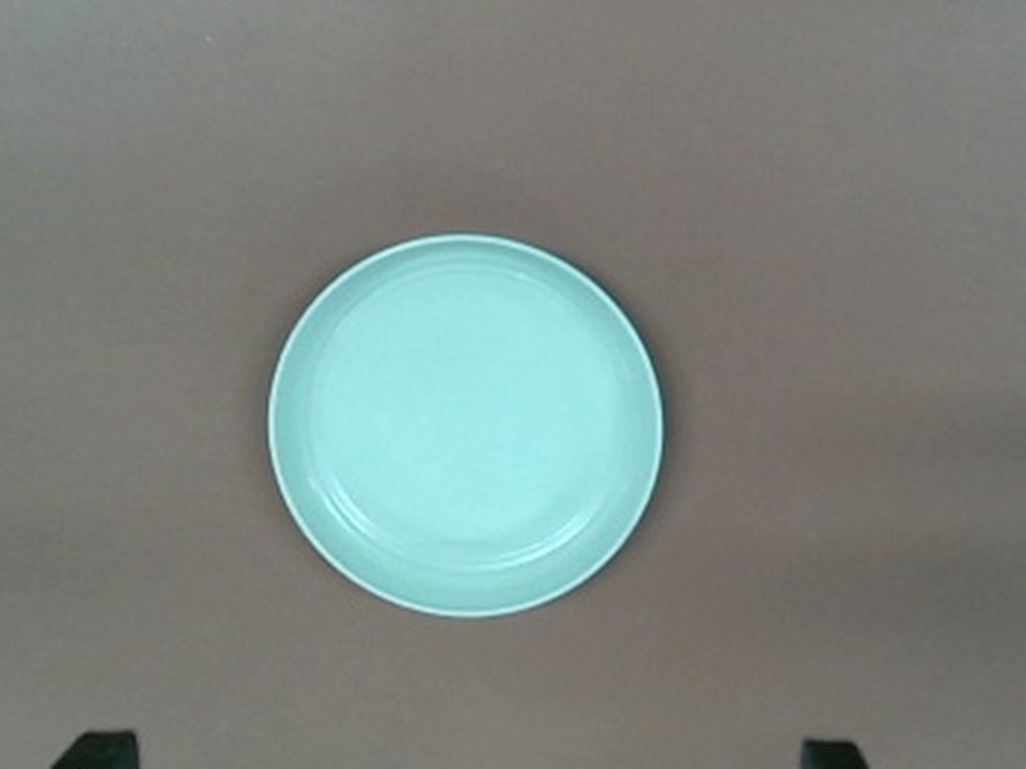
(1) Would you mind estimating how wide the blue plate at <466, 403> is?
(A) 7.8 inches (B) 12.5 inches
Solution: A
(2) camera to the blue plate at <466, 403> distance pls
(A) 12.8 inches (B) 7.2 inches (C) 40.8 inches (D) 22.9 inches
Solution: D
